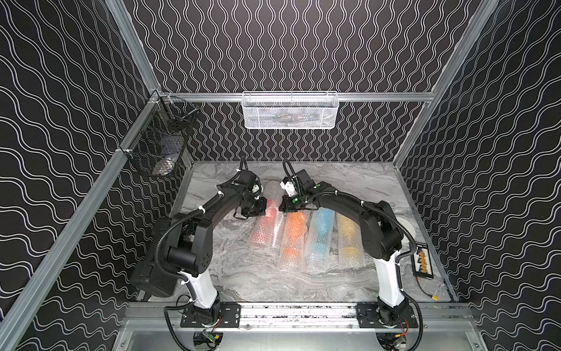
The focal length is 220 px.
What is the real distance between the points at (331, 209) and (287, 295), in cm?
38.1
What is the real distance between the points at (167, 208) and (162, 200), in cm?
6.0
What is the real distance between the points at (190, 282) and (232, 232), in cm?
42.3
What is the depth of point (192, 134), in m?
1.14
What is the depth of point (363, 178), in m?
1.16
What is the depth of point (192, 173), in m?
1.19
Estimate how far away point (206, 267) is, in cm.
52.6
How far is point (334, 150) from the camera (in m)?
1.21
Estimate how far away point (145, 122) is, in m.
0.82
